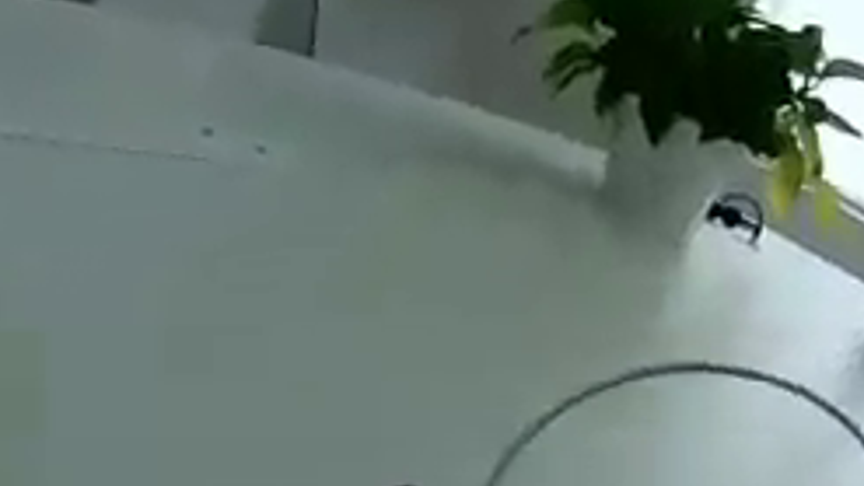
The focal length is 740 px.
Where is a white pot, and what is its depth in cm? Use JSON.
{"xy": [655, 194], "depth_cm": 79.2}
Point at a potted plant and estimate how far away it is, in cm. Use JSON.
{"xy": [687, 64], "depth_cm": 73.1}
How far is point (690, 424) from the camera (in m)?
0.303
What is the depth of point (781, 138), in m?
0.732
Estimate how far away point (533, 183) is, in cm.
76.5
